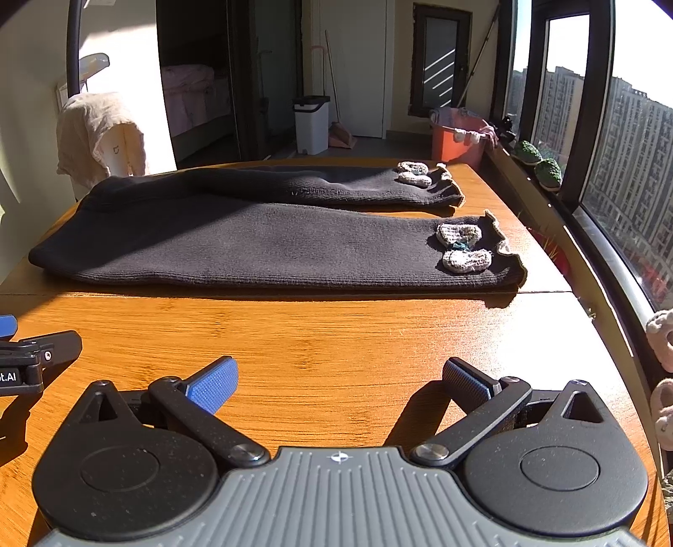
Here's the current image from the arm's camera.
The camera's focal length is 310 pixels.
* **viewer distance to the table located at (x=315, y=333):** 17.9 cm
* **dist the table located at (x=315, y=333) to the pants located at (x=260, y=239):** 10.0 cm
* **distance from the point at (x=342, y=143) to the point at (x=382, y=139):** 38.8 cm
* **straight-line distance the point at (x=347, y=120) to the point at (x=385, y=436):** 251.1 cm
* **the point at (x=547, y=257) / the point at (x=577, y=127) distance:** 113.1 cm
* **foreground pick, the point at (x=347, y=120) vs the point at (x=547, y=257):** the point at (x=547, y=257)
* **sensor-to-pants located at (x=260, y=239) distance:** 23.9 cm
